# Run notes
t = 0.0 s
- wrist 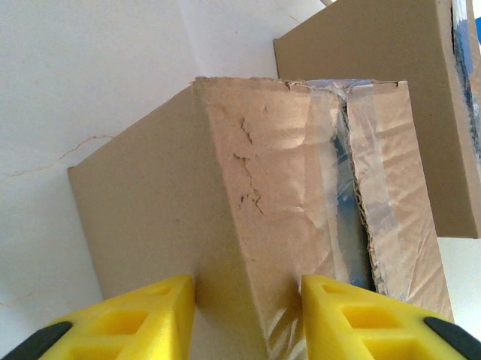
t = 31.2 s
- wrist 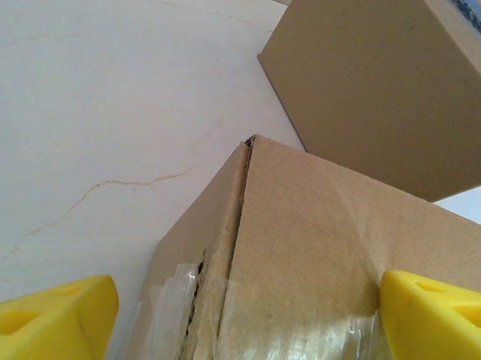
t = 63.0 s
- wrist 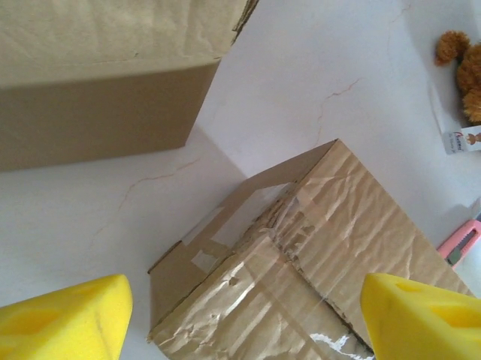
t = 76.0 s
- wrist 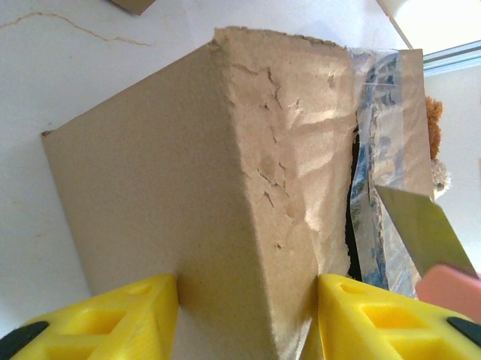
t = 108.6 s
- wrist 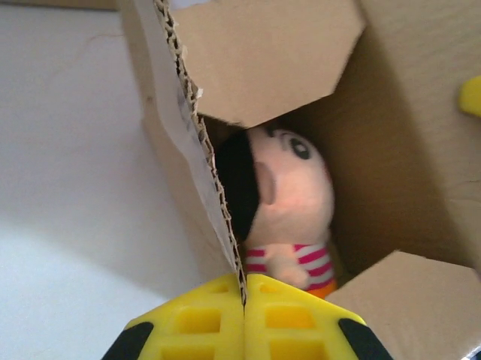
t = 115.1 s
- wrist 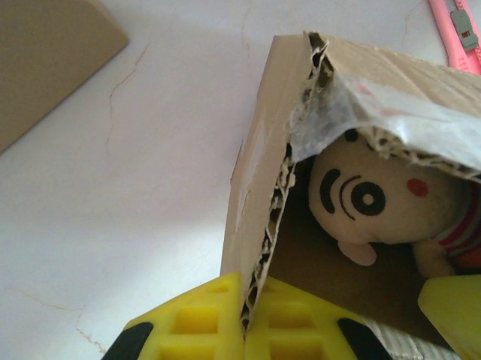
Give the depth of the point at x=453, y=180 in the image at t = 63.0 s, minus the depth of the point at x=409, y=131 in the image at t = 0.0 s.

262 millimeters

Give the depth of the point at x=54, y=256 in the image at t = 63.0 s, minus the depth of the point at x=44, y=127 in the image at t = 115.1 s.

-81 millimeters

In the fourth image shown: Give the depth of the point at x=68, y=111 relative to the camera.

178 millimeters

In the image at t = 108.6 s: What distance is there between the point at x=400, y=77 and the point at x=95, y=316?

287 millimeters

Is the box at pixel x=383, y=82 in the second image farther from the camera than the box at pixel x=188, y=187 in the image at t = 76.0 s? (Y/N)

Y

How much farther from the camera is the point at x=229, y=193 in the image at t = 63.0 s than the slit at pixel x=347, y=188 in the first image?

195 millimeters

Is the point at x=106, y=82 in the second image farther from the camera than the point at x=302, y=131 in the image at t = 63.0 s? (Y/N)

N

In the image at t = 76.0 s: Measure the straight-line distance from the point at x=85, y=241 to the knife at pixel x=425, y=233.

155 millimeters

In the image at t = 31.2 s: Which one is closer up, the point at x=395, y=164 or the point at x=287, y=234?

the point at x=287, y=234

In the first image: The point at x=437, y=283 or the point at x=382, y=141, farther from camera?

the point at x=437, y=283

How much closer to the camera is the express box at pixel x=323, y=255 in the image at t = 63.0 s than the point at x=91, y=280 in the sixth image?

192 millimeters

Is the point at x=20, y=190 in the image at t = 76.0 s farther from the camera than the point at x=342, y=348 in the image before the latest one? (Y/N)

Y

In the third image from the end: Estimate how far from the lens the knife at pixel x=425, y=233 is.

96 millimeters

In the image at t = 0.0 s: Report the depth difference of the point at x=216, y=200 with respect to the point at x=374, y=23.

-177 millimeters

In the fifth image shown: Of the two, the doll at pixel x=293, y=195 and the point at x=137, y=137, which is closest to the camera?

the doll at pixel x=293, y=195

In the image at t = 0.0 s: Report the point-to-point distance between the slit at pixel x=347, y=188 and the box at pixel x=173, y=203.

61 millimeters

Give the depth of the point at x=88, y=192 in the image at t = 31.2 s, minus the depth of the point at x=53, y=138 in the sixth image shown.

-131 millimeters

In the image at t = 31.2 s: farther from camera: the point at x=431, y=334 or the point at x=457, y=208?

the point at x=457, y=208

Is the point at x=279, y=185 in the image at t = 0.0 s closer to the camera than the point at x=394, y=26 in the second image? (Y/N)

Y

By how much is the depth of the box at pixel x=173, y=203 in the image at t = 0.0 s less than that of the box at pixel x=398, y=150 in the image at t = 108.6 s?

89 millimeters

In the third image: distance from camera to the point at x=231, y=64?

323 millimeters

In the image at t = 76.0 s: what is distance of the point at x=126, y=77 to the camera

203 millimeters

